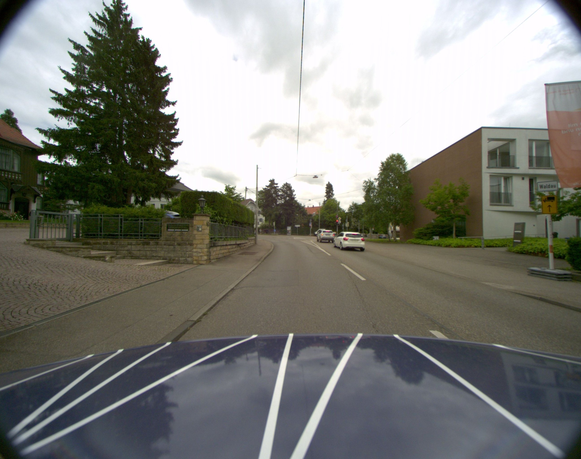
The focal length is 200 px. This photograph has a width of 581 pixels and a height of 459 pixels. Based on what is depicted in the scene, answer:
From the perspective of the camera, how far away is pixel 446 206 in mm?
18268

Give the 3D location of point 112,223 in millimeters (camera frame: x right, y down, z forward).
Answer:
(-7701, -341, 8785)

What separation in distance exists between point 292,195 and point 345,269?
2258 inches

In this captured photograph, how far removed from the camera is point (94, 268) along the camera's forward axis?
664 cm

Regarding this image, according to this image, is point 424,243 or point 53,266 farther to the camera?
point 424,243

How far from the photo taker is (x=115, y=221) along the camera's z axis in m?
8.79

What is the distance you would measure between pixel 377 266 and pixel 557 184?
6.18 m

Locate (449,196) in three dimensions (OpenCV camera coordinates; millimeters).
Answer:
(13157, -2927, 17034)

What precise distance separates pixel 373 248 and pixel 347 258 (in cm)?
810

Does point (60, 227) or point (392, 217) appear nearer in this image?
point (60, 227)

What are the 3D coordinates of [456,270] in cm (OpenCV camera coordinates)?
(689, 163, 850)

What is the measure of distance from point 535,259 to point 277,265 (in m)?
12.9

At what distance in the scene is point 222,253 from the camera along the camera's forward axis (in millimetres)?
10250

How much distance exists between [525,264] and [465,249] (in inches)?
236

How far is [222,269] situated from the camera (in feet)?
28.2

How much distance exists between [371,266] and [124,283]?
903 centimetres

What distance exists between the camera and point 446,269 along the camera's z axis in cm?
884

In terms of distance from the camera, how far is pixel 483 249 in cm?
1437

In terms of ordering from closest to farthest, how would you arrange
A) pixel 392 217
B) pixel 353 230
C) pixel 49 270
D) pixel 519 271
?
pixel 49 270
pixel 519 271
pixel 392 217
pixel 353 230

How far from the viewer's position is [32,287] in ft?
15.2

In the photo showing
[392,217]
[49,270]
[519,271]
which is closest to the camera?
[49,270]

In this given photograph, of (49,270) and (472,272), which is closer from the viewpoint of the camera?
(49,270)

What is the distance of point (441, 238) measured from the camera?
19.4 meters
